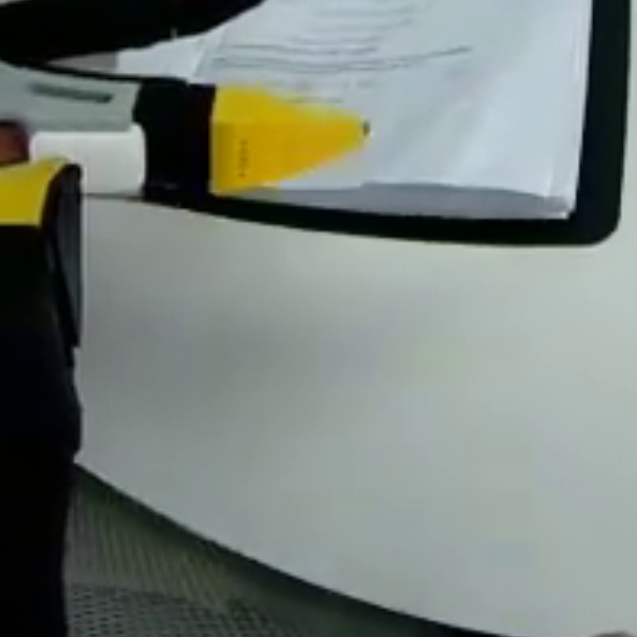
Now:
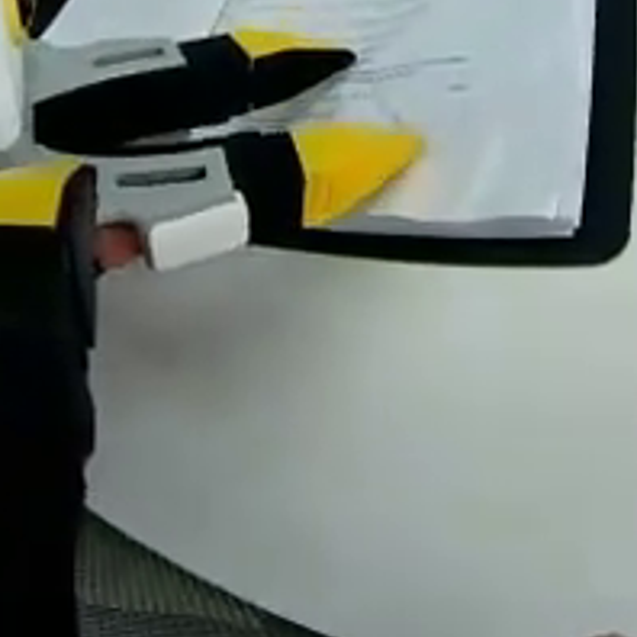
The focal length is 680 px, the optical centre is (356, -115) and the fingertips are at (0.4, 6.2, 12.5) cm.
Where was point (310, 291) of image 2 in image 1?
[310, 265]
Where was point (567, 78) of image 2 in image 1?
[563, 74]
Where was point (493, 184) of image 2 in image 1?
[489, 168]
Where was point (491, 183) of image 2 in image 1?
[488, 166]
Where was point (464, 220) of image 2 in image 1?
[462, 200]
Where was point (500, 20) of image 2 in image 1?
[500, 19]
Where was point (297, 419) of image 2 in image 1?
[296, 385]
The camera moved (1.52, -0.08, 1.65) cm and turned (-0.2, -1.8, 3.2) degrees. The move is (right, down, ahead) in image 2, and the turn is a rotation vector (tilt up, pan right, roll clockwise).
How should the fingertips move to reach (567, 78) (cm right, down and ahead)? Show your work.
In image 1: (563, 74)
Lens distortion: large, but it has little effect on this depth
Without the rotation = (563, 74) rotated by (0.2, 1.8, -3.2) degrees = (597, 61)
Shift in x = 597 − 567 = 30 px
Pixels from centre = 597 − 356 = 241 px
Depth = (focal length × move right − pixels from centre × move ahead) / shift = (680 × 1.52 − 241 × 1.65) / 30 = (1033.6 − 397.65) / 30 = 635.95 / 30 = 21.2 cm
Right of the camera ≈ 7.0 cm
Down from the camera ≈ 6.4 cm
From the fingertips = (right, down, depth) − fingertips = (7.0, 6.4, 21.2) − (0.4, 6.2, 12.5) = (6.6, 0.2, 8.7) cm
Would the fingertips close on that exact spot? no
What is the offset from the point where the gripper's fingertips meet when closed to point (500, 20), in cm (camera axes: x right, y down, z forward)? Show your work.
In image 1: (500, 19)
Lens distortion: small
Without the rotation = (500, 19) rotated by (0.2, 1.8, -3.2) degrees = (530, 9)
Shift in x = 530 − 500 = 30 px
Pixels from centre = 530 − 356 = 174 px
Depth = (focal length × move right − pixels from centre × move ahead) / shift = (680 × 1.52 − 174 × 1.65) / 30 = (1033.6 − 287.1) / 30 = 746.5 / 30 = 24.9 cm
Right of the camera ≈ 5.4 cm
Down from the camera ≈ 5.1 cm
From the fingertips = (right, down, depth) − fingertips = (5.4, 5.1, 24.9) − (0.4, 6.2, 12.5) = (5.0, -1.1, 12.4) cm
Would the fingertips close on that exact spot? no
